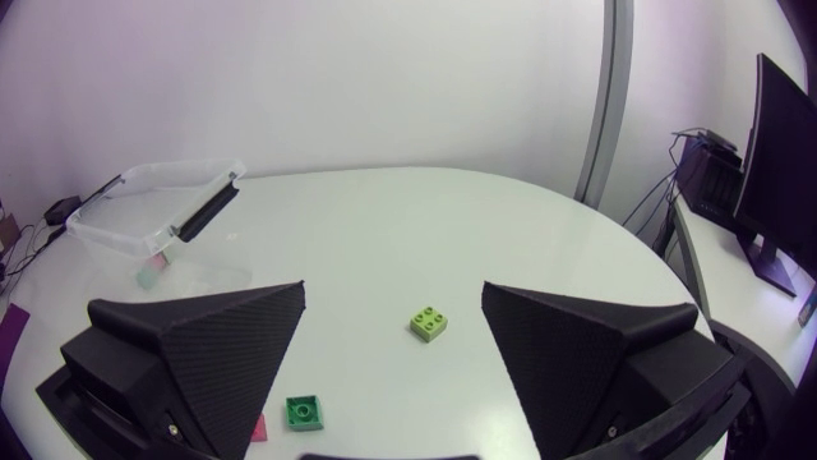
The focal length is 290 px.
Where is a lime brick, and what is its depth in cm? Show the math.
Pixel: (429, 323)
Edge pixels: (416, 335), (440, 311)
Apparent span = √((440 - 416)² + (335 - 311)²) = 34 px
True span ≈ 3.8 cm
Depth = focal length · true span / apparent span = 290 · 3.8 / 34 = 32.4 cm
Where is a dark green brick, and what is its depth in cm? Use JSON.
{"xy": [304, 409], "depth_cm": 22.4}
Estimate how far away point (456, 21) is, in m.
0.557
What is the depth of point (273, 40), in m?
0.533
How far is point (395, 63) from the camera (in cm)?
60.7
